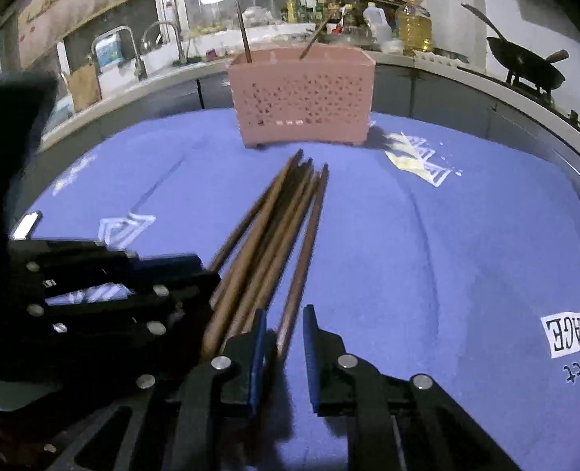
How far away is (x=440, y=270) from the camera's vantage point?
0.146 m

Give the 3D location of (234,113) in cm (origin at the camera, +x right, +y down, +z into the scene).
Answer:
(-10.6, -24.0, 43.3)

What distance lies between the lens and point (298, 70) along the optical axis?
0.720 feet

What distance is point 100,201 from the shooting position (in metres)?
0.249

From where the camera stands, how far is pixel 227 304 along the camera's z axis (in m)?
0.133

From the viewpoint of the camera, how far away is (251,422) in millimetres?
94

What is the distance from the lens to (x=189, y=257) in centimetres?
14.7

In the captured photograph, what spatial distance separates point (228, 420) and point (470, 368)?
13.5 centimetres

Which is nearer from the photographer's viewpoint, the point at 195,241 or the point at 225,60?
the point at 195,241

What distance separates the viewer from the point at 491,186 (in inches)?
8.59

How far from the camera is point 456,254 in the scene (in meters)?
0.154

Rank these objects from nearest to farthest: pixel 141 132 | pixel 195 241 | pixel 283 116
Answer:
pixel 195 241 < pixel 283 116 < pixel 141 132

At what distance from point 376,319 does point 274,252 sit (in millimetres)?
79

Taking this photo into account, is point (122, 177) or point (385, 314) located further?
point (122, 177)

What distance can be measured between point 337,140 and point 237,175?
5.00 inches

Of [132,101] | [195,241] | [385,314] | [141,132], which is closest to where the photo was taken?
[385,314]

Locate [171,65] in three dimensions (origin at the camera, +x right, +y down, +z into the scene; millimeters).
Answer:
(-568, -850, 898)

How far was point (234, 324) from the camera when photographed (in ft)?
0.420

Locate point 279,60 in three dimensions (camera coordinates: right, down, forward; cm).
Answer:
(-1.3, -24.6, 28.1)

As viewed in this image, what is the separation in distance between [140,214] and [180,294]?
0.475 ft

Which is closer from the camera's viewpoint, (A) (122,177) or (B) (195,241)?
(B) (195,241)

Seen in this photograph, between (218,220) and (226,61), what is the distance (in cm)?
66.8
